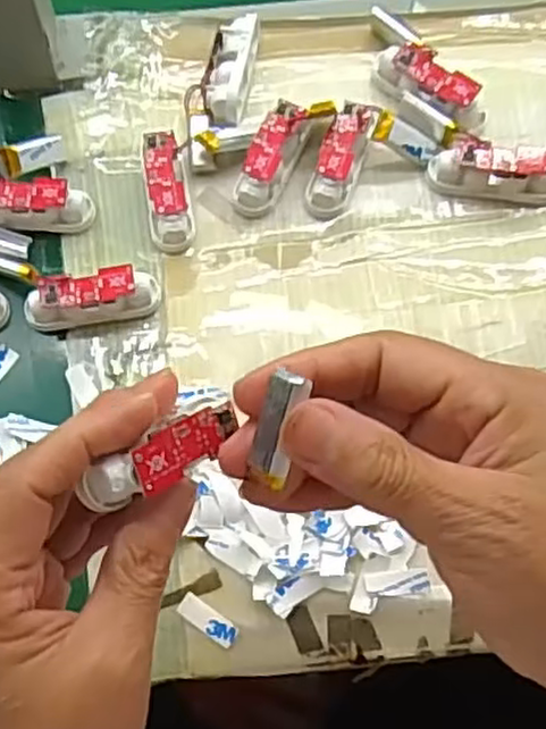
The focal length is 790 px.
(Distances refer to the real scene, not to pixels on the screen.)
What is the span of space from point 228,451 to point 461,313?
18.8 centimetres

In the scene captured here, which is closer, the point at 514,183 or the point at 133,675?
the point at 133,675

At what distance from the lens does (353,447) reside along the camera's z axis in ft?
0.71

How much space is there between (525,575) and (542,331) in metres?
0.20

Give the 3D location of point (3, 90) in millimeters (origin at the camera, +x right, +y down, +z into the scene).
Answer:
(-141, -143, 420)

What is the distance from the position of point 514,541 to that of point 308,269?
21.2cm

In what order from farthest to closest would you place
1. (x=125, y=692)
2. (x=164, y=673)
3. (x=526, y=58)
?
(x=526, y=58) → (x=164, y=673) → (x=125, y=692)

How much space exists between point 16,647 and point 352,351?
12.7 cm

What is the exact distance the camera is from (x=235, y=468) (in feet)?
0.77

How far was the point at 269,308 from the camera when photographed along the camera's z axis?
1.255 feet

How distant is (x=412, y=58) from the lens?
41.3 centimetres

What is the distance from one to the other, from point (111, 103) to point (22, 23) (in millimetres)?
57

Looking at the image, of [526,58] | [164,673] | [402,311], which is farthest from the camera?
[526,58]

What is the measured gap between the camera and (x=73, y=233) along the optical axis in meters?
0.39

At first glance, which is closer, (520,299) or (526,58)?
(520,299)

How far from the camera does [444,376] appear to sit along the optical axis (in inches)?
9.02

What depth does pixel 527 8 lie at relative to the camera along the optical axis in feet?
1.50

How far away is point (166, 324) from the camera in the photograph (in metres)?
0.38

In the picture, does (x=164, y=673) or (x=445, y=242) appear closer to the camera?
(x=164, y=673)

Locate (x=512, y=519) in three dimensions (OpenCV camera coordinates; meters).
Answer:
(0.061, 0.040, 0.206)

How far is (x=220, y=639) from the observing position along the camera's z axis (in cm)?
32.4

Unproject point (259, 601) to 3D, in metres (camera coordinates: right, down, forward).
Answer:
(-0.006, 0.101, 0.329)

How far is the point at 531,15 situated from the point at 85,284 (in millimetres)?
281
